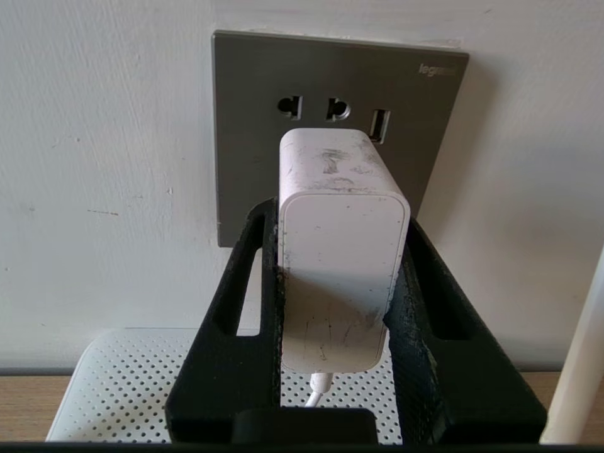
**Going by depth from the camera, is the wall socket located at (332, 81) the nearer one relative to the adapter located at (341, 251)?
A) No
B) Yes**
A

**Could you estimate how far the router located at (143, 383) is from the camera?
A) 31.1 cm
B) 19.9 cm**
B

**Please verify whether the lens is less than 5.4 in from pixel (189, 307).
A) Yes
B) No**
B

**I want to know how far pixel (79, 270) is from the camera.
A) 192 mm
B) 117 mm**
A

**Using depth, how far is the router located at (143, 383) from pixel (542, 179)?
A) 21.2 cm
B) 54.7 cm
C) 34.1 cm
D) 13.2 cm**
A

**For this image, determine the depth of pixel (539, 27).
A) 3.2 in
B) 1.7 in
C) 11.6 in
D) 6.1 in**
D

